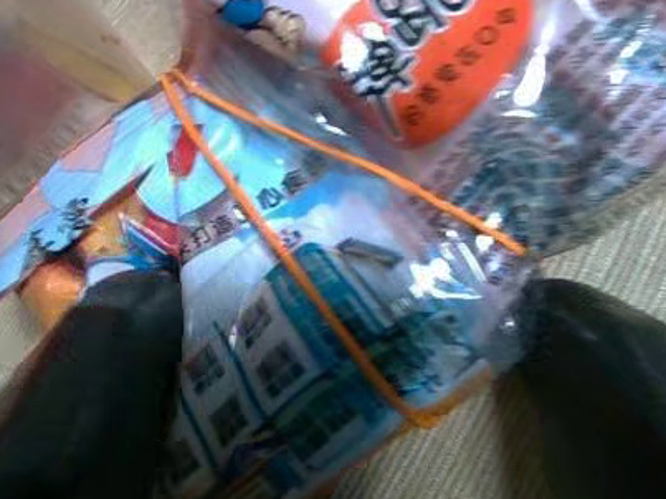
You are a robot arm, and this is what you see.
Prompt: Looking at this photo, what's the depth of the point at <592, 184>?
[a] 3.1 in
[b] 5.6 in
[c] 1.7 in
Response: [a]

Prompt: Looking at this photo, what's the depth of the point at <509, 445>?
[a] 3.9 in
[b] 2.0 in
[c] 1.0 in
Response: [a]

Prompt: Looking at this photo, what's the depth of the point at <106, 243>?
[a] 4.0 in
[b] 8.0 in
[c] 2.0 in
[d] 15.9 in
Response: [a]

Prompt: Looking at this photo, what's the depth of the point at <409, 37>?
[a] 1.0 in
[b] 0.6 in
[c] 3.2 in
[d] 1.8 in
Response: [c]

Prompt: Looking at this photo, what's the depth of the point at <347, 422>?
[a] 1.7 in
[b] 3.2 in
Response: [b]

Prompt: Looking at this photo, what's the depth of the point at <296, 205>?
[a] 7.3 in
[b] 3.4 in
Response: [b]

